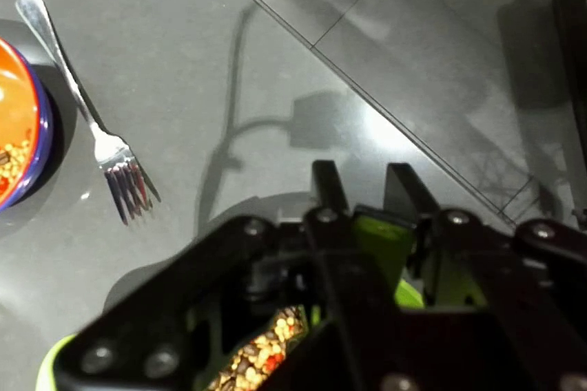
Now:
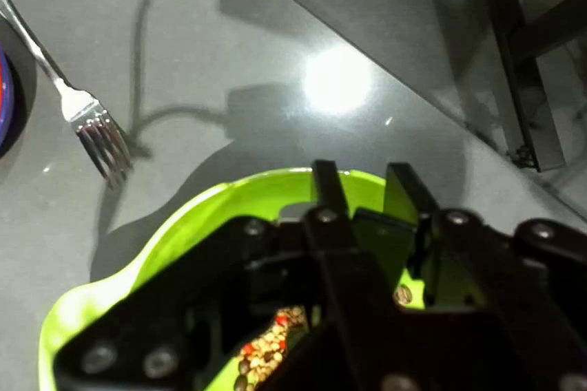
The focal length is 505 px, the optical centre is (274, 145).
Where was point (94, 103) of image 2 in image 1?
[125, 148]
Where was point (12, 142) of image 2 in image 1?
[48, 178]
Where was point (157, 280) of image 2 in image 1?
on the gripper
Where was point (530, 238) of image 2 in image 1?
on the gripper
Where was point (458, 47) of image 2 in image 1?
[526, 95]
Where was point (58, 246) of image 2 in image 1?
[76, 281]
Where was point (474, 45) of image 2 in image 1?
[544, 94]
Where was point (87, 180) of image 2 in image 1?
[109, 220]
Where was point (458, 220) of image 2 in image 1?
on the gripper
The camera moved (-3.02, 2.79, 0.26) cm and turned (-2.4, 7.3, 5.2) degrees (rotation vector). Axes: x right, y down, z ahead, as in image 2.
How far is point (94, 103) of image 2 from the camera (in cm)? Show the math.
Same point in image 1: (125, 148)
Lens distortion: small
Without the rotation = (125, 148) rotated by (2.4, -7.3, -5.2) degrees = (52, 144)
Disparity in x = 52 - 94 = -42 px
Pixels from centre = 52 - 274 = -222 px
Depth = (focal length * move right - pixels from centre * move ahead) / disparity = (505 * (-3.02) - (-222) * 0.26) / (-42) = (-1525.1 - (-57.72)) / (-42) = -1467.38 / (-42) = 34.9 cm
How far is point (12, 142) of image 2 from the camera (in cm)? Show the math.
Same point in image 1: (48, 178)
Lens distortion: small
Without the rotation = (48, 178) rotated by (2.4, -7.3, -5.2) degrees = (-30, 183)
Disparity in x = -30 - 12 = -42 px
Pixels from centre = -30 - 274 = -304 px
Depth = (focal length * move right - pixels from centre * move ahead) / disparity = (505 * (-3.02) - (-304) * 0.26) / (-42) = (-1525.1 - (-79.04)) / (-42) = -1446.06 / (-42) = 34.4 cm
